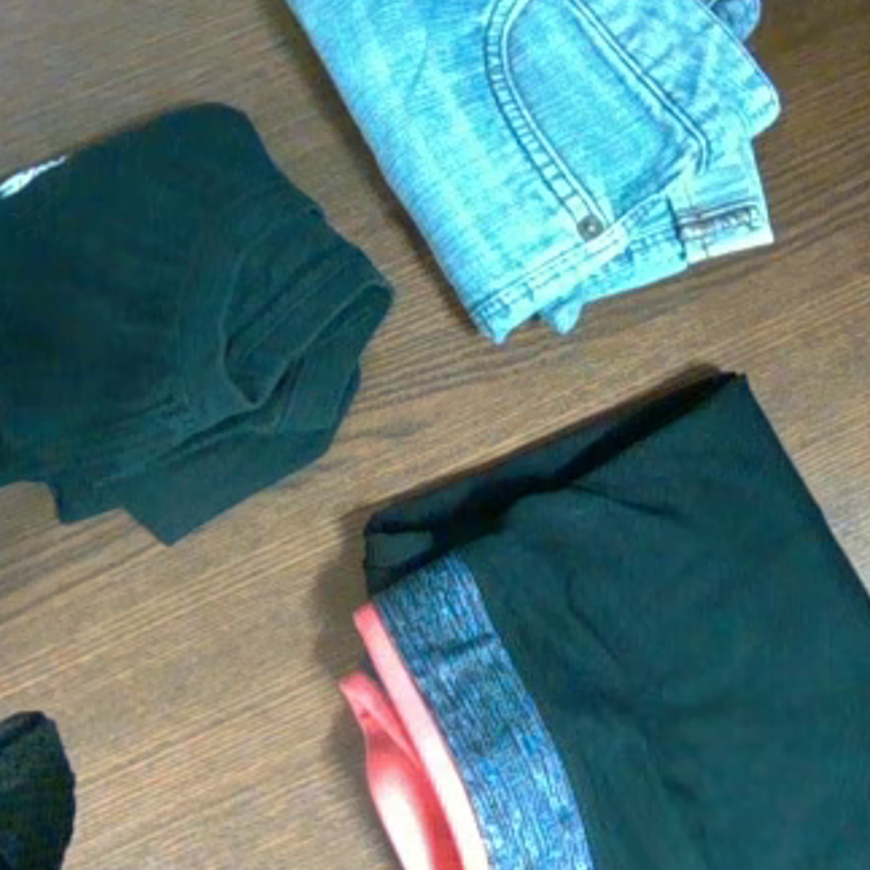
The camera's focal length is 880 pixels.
In a left-to-right scan of the image, is the black cloth @ (690, 628) met after or before the midpoint?

After.

Which side of the image has the black garment @ (152, 300) in it, right or left?

Left.

Would turning the camera to the left make the black garment @ (152, 300) drift toward the edge of the frame?

No.

